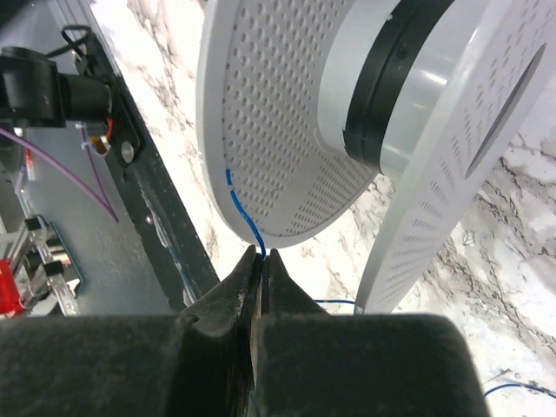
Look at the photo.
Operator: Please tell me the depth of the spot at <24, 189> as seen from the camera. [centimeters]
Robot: It's 80.2 cm away.
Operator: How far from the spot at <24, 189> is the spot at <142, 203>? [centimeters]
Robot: Just about 51.4 cm.
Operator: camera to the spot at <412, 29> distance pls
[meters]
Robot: 0.114 m, roughly.
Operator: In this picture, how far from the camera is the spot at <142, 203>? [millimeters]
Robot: It's 494 mm away.
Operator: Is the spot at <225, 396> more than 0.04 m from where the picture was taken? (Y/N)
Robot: Y.
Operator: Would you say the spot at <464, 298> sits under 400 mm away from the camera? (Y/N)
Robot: Y.
